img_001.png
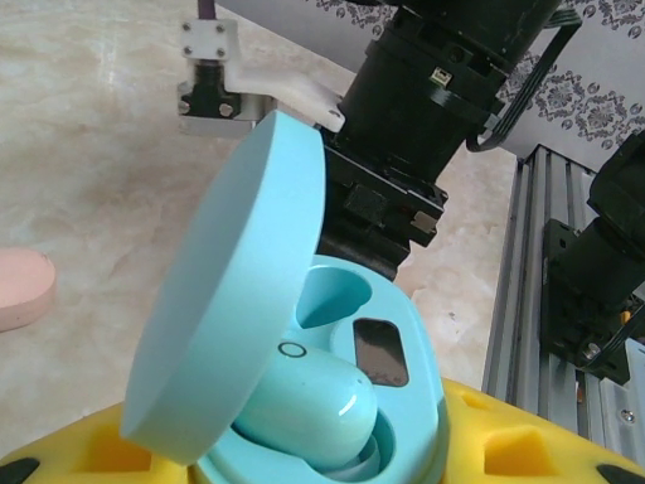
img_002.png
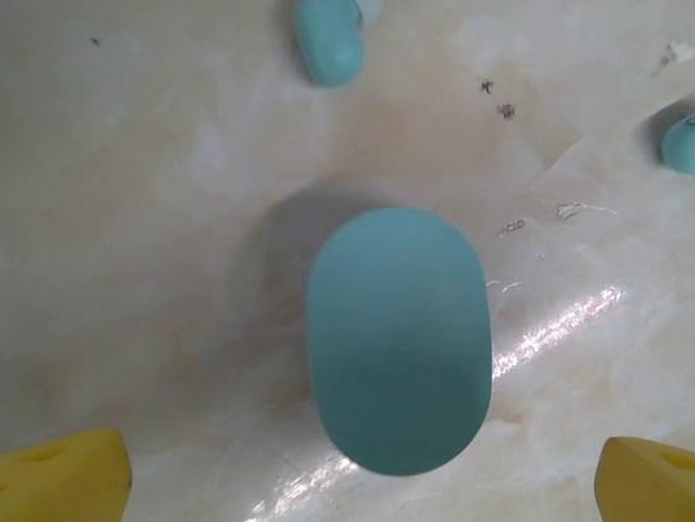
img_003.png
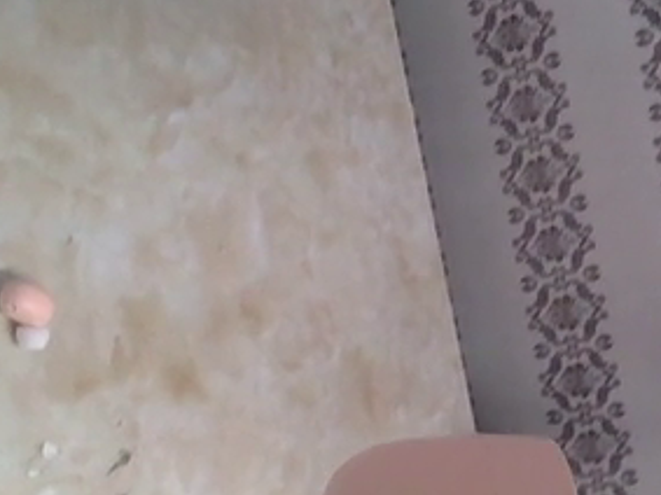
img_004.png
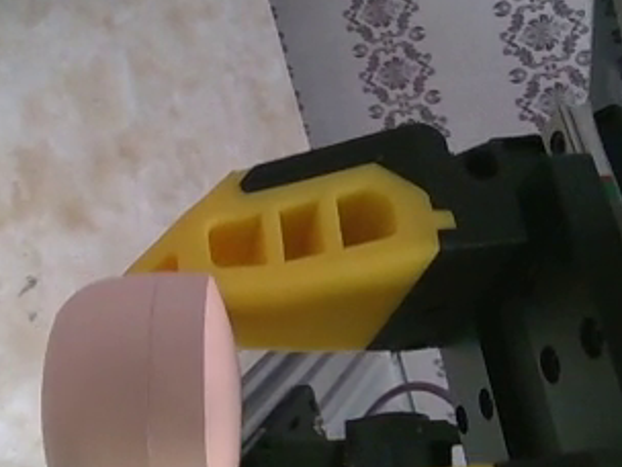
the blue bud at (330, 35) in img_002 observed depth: 11 cm
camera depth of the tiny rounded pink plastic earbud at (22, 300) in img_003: 36 cm
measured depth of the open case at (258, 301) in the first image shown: 5 cm
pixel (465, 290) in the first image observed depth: 41 cm
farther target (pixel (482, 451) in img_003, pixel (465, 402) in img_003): pixel (465, 402) in img_003
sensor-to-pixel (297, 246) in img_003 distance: 55 cm
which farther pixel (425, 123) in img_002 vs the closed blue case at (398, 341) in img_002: pixel (425, 123) in img_002
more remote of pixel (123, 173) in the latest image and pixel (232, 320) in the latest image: pixel (123, 173) in the latest image
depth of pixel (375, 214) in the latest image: 15 cm
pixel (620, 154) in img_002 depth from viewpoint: 14 cm
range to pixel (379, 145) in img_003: 67 cm
